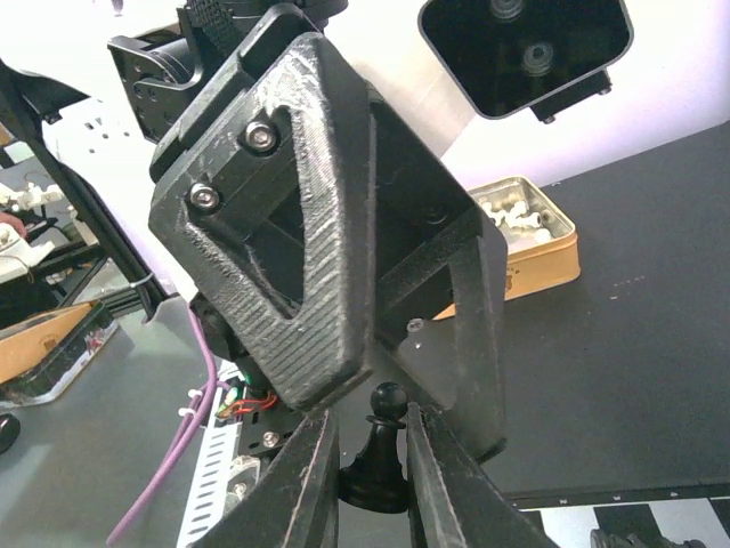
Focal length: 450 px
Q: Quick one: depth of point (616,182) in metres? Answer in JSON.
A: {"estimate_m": 0.621}
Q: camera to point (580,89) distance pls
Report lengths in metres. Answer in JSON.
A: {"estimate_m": 0.127}
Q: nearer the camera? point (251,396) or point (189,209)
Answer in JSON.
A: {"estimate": "point (189,209)"}
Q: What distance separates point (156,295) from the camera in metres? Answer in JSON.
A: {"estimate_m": 0.747}
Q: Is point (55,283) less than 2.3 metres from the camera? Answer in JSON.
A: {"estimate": true}
